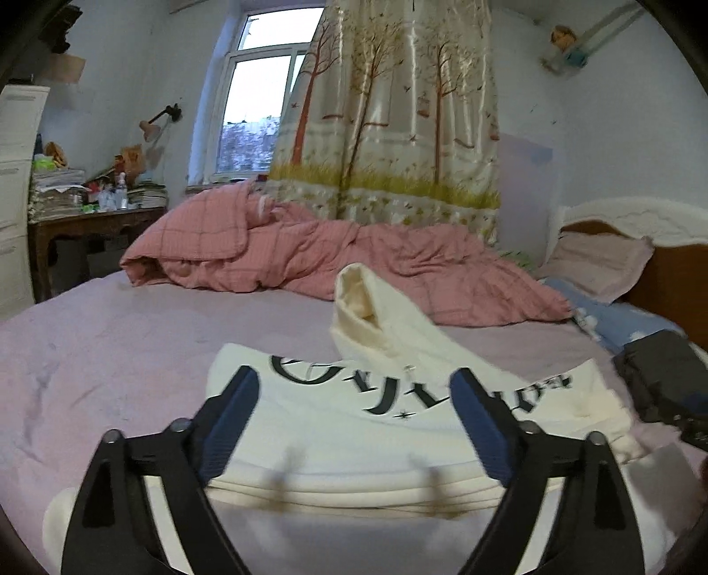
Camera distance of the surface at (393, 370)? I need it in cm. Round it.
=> about 38cm
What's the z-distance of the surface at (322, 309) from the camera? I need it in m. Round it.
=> about 0.61m
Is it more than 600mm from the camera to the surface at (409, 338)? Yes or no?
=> no
